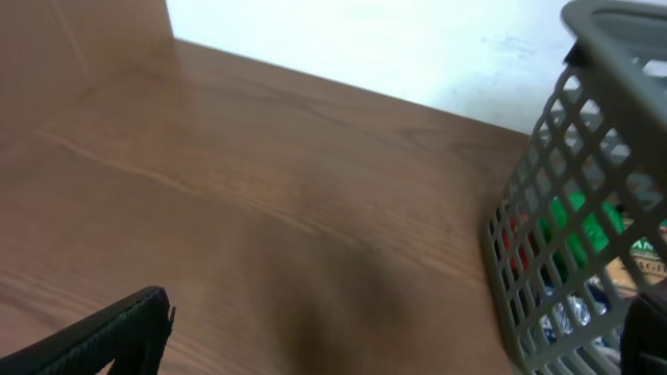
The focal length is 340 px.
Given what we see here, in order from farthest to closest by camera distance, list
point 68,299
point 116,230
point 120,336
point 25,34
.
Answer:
point 25,34 → point 116,230 → point 68,299 → point 120,336

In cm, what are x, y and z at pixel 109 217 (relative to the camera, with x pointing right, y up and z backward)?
(-27.6, -3.6, -41.0)

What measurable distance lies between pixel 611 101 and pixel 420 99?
17.48 inches

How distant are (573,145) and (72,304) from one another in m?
0.48

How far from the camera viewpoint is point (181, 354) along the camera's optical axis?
32.0 cm

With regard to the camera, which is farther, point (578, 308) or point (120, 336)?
point (578, 308)

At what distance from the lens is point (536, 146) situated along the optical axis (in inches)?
12.26

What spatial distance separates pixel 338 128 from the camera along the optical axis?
1.878 ft

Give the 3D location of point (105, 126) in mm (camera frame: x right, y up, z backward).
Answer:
(-353, 94, -514)

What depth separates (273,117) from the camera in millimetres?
575

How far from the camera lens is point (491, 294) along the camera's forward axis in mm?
399

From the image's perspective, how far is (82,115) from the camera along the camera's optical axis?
524 mm

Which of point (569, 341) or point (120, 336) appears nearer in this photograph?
point (120, 336)

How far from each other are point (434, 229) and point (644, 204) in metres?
0.27

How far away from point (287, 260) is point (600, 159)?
0.31 meters

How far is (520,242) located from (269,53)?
1.887ft

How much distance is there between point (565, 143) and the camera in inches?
10.56

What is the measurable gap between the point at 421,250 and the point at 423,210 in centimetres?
6.6

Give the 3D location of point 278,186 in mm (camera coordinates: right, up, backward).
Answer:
(-79, 1, -472)

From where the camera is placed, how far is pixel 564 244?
0.26 m

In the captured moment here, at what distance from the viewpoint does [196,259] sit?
38.6 centimetres

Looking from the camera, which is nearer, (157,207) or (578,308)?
(578,308)

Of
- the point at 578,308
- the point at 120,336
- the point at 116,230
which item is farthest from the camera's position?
the point at 116,230
